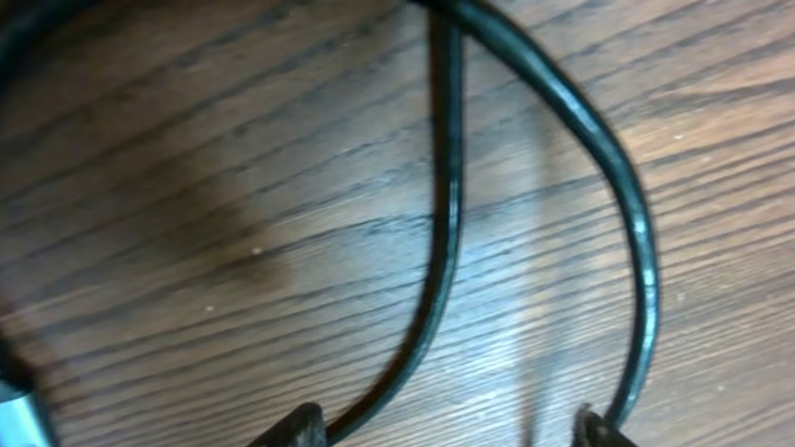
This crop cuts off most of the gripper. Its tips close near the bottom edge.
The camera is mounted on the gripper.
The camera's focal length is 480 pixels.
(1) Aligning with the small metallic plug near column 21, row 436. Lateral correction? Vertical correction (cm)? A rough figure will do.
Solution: Left: 10 centimetres, then down: 1 centimetre.
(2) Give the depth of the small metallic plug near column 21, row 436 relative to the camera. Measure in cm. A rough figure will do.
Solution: 11 centimetres.
